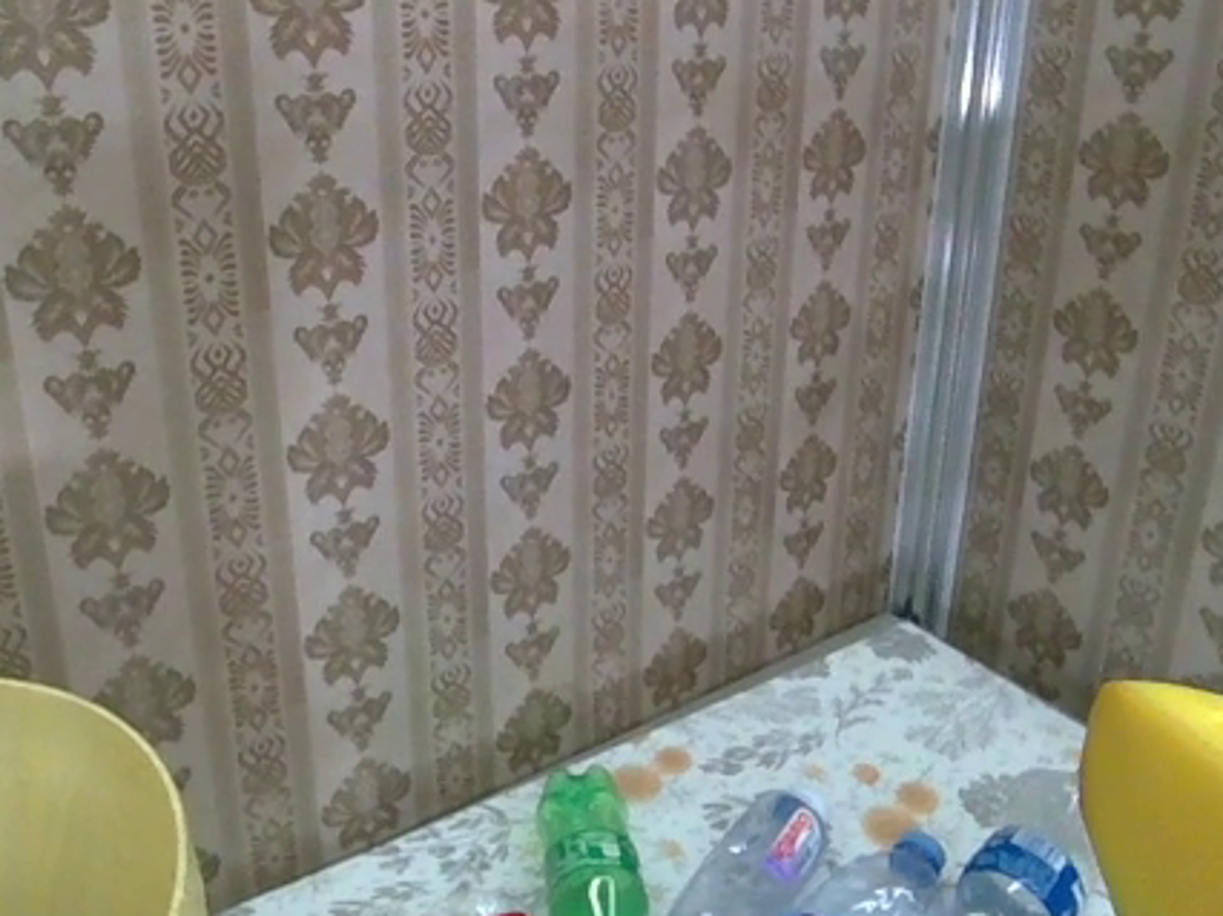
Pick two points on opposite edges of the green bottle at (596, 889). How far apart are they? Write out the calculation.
Physical size ≈ 5.6 cm
Endpoints: (550, 897), (641, 883)
Apparent size = √((641 − 550)² + (897 − 883)²) = 92 px
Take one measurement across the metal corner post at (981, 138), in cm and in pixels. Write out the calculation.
Physical size ≈ 5.5 cm
Endpoints: (940, 134), (1012, 142)
Apparent size = √((1012 − 940)² + (142 − 134)²) = 72 px
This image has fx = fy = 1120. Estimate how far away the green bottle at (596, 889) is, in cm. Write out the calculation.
Distance from the camera = focal length × physical size / apparent size = 1120 × 5.6 / 92 = 68.2 cm
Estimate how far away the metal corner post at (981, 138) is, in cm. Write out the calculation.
Distance from the camera = focal length × physical size / apparent size = 1120 × 5.5 / 72 = 85.6 cm
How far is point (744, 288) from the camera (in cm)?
84.5
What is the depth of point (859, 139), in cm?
86.5
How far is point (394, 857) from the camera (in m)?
0.763
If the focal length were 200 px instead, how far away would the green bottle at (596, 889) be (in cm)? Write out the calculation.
Distance from the camera = focal length × physical size / apparent size = 200 × 5.6 / 92 = 12.2 cm
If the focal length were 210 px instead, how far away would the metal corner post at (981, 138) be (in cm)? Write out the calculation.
Distance from the camera = focal length × physical size / apparent size = 210 × 5.5 / 72 = 16.0 cm
